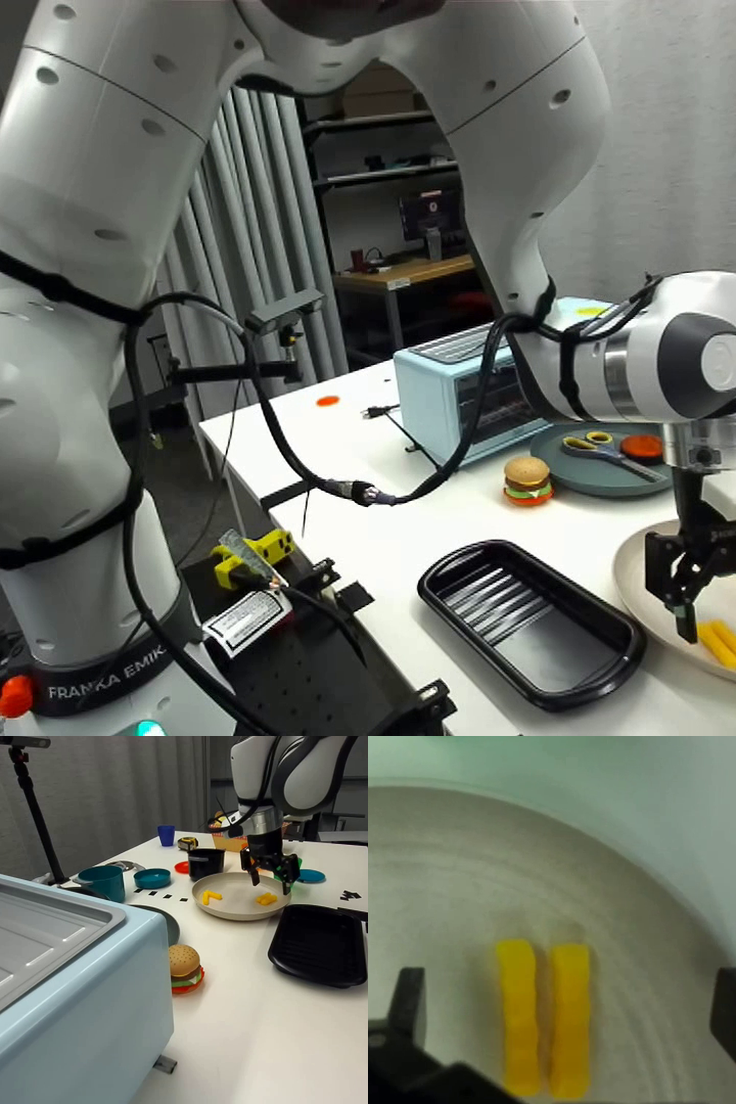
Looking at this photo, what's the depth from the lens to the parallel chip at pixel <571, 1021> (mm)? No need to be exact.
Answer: Approximately 179 mm
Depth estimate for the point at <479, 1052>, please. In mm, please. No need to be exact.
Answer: Approximately 184 mm
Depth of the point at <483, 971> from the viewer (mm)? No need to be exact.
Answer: Approximately 184 mm
